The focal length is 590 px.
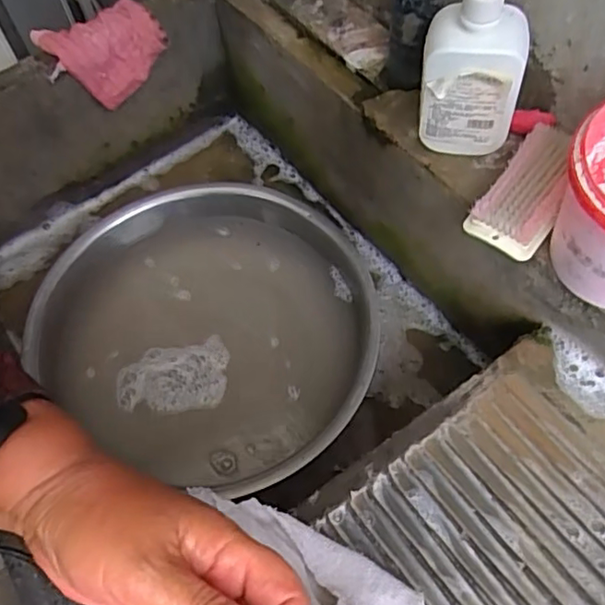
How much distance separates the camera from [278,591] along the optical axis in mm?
259

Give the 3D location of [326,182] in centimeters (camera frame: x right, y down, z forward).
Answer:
(3.3, -16.4, 80.5)

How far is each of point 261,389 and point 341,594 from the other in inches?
10.32

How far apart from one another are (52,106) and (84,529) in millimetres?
621

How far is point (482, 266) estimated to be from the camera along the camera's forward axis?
588 mm

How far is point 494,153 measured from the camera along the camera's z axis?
564 millimetres

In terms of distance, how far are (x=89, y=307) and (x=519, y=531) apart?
1.613ft

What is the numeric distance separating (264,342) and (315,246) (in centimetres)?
14.2

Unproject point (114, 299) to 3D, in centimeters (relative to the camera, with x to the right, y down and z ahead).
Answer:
(-21.7, -0.4, 67.6)

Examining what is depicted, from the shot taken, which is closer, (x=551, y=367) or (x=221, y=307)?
(x=551, y=367)

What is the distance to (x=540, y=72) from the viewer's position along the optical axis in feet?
1.77

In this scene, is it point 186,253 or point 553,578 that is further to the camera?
point 186,253

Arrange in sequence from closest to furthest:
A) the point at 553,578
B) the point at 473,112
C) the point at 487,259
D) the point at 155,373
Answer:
the point at 553,578 → the point at 473,112 → the point at 487,259 → the point at 155,373

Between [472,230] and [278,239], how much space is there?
27.9 cm

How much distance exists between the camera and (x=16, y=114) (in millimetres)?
700

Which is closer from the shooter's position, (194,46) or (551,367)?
(551,367)

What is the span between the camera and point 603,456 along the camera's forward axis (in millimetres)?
491

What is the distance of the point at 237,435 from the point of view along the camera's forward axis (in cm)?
61.0

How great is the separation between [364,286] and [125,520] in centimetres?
43.6

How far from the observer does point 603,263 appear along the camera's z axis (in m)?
0.43

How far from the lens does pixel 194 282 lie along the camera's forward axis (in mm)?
705

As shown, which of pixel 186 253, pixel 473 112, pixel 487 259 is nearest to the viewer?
pixel 473 112

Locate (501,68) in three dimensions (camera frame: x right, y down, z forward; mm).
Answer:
(159, -187, 476)
